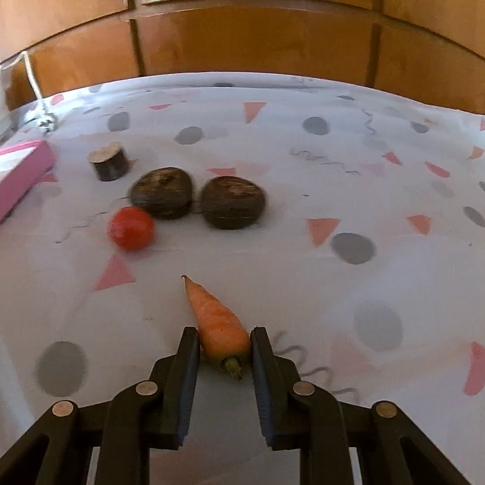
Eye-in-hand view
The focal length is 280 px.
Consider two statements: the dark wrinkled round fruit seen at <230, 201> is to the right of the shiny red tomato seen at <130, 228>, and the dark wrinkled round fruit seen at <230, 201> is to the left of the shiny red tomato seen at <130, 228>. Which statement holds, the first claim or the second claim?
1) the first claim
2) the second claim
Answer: 1
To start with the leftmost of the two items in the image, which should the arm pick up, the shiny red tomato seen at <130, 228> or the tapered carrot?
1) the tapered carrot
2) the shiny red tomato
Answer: 2
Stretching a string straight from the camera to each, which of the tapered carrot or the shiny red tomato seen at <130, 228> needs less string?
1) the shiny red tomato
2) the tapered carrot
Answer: 2
